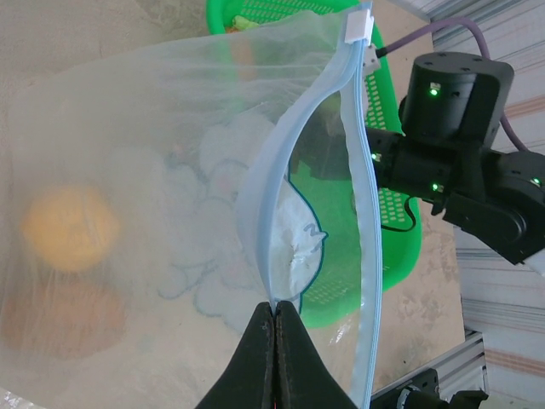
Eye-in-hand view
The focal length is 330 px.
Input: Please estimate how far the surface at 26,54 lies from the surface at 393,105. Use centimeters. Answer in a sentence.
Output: The distance separating the surface at 26,54 and the surface at 393,105 is roughly 41.7cm.
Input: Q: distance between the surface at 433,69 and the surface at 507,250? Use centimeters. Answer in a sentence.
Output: As the crow flies, the surface at 433,69 to the surface at 507,250 is 15.2cm.
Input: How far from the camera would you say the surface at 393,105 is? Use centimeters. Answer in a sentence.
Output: In camera coordinates, the surface at 393,105 has a depth of 44.9cm.
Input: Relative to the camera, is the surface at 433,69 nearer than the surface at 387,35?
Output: Yes.
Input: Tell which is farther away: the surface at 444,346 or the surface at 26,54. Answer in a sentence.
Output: Comparing the surface at 444,346 with the surface at 26,54, the object at greater depth is the surface at 444,346.
